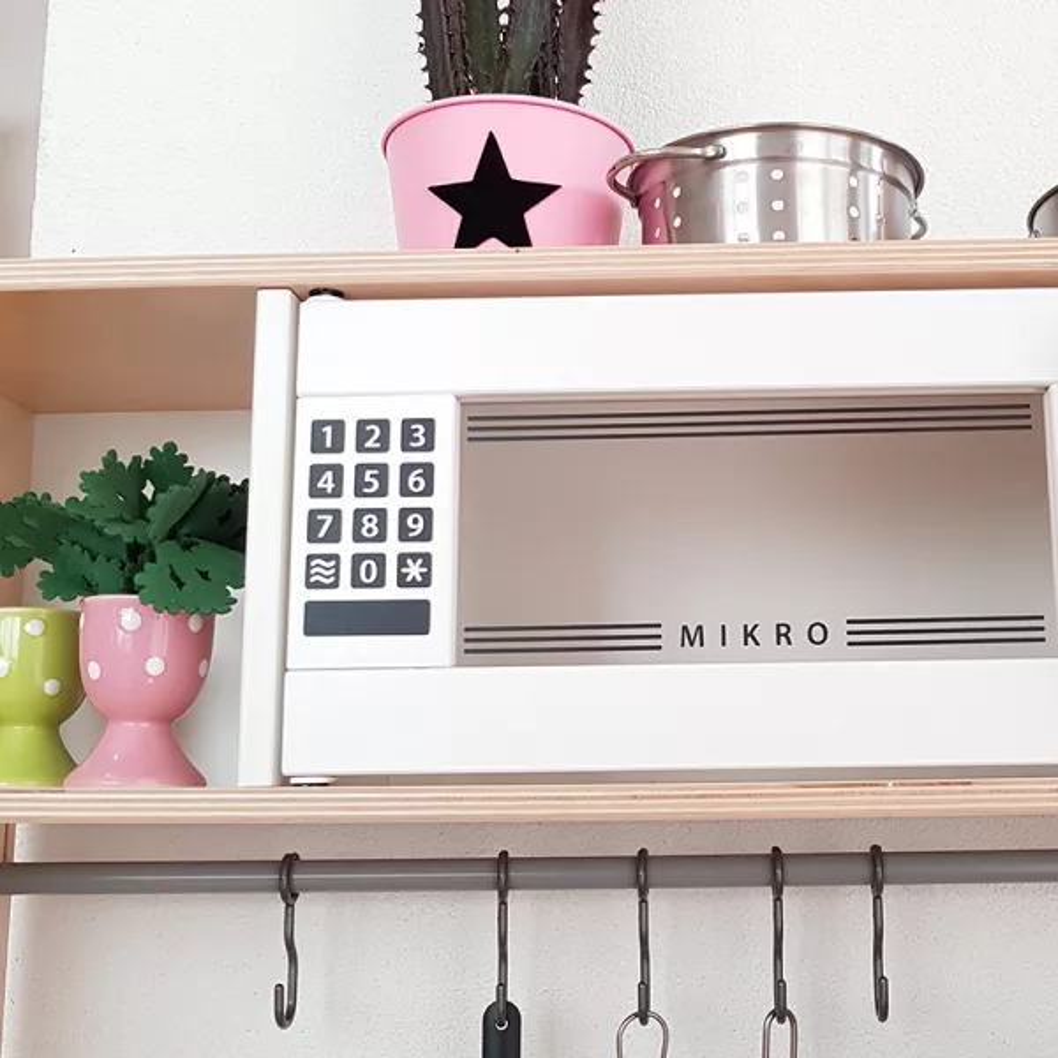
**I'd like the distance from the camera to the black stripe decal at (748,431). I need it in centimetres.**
80.8 centimeters from the camera.

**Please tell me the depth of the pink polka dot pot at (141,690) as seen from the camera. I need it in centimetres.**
Its depth is about 85.6 centimeters.

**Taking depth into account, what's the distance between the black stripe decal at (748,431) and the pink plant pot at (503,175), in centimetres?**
Best guess: 14.7 centimeters.

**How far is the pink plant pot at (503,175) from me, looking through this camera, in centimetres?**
The pink plant pot at (503,175) sits about 85.9 centimeters away.

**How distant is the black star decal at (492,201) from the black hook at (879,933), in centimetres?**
Best guess: 33.1 centimeters.

